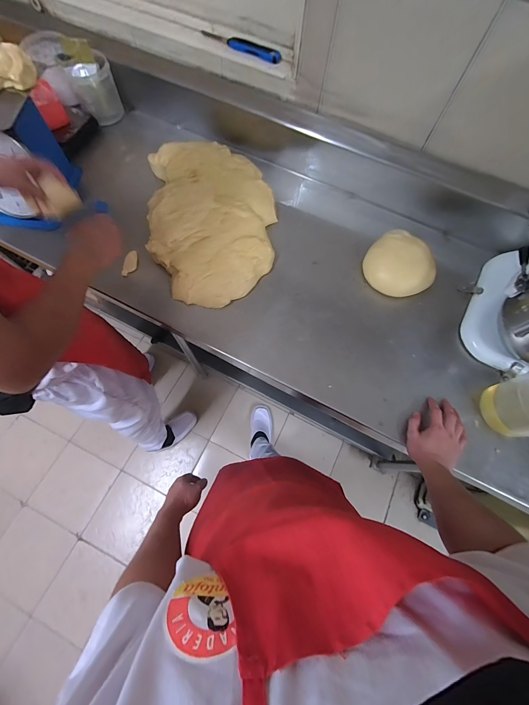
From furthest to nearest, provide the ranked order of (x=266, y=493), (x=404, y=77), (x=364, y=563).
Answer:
(x=404, y=77) → (x=266, y=493) → (x=364, y=563)

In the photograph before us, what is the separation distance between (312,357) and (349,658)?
569mm

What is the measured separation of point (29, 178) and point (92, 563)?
57.21 inches

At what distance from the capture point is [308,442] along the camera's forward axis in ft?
4.696

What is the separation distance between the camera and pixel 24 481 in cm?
131.0

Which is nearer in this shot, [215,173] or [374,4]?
[374,4]

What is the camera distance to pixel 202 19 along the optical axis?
31.76 inches

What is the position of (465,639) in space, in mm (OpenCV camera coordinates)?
(128, 182, 179)

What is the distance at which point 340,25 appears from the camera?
630 mm

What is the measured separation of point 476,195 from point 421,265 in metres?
0.258

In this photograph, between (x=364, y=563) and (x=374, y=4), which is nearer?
(x=364, y=563)

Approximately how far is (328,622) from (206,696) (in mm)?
82

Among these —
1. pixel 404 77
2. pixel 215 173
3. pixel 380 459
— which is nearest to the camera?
pixel 404 77

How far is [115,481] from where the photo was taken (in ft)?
4.372

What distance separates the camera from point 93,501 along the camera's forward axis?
51.53 inches

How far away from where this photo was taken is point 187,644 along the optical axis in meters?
0.184

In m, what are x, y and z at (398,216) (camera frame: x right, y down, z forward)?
(0.415, -0.423, 0.877)

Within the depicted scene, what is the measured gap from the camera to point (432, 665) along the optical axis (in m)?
0.159

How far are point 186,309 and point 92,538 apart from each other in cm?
122.2

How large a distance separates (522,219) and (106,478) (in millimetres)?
1805

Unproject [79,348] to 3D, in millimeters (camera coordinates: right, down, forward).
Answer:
(-381, -9, 585)

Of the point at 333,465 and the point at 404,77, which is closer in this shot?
the point at 404,77

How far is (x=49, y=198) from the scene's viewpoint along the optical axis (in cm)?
59.8
